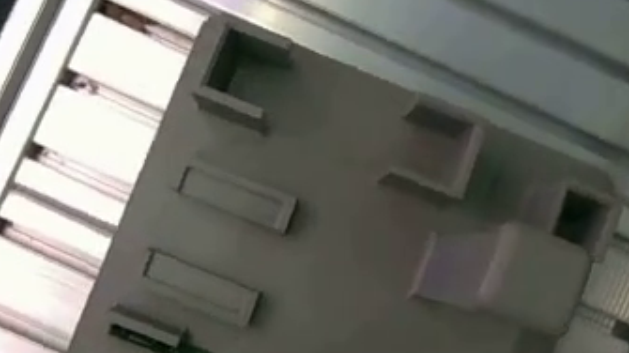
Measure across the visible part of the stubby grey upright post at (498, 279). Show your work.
True span: about 2.8 cm
Edges: (490, 311), (515, 221)
Apparent span = sqrt((515 - 490)^2 + (311 - 221)^2) = 93 px
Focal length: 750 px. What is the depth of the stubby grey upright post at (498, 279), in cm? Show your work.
Depth = focal length * true span / apparent span = 750 * 2.8 / 93 = 22.6 cm
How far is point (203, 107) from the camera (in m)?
0.347
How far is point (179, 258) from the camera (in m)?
0.351
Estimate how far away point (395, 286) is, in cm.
35.7
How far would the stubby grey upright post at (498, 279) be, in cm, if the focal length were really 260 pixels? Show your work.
Depth = focal length * true span / apparent span = 260 * 2.8 / 93 = 7.8 cm
